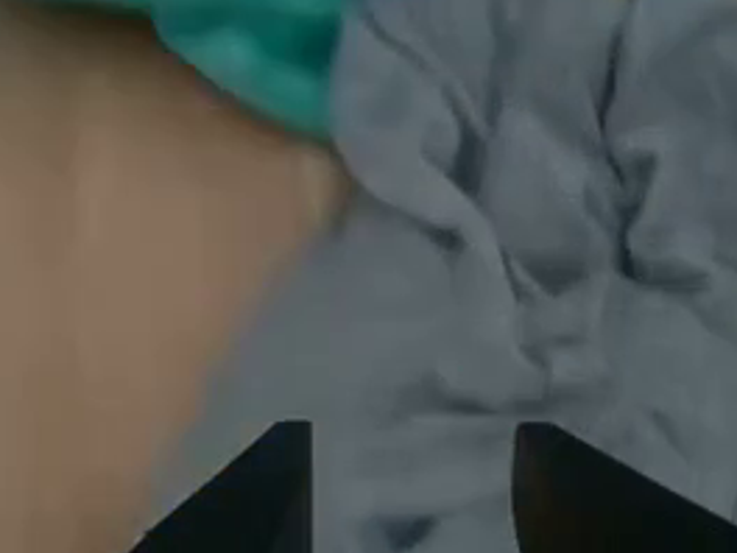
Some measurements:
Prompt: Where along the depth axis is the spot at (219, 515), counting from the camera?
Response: about 7.8 centimetres

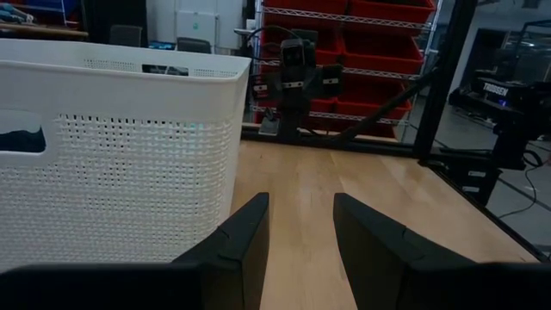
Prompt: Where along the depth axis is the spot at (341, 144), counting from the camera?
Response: about 73.4 centimetres

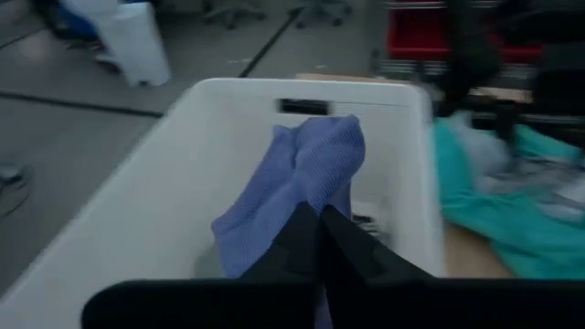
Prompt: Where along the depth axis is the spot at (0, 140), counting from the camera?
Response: about 220.5 centimetres

